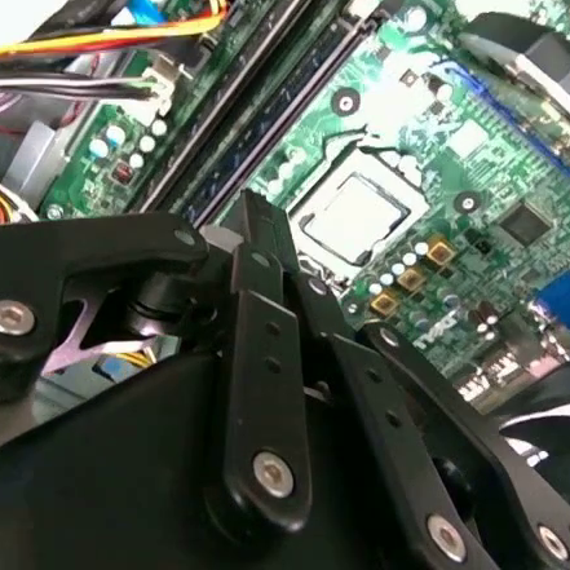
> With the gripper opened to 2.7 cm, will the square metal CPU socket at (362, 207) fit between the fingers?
no
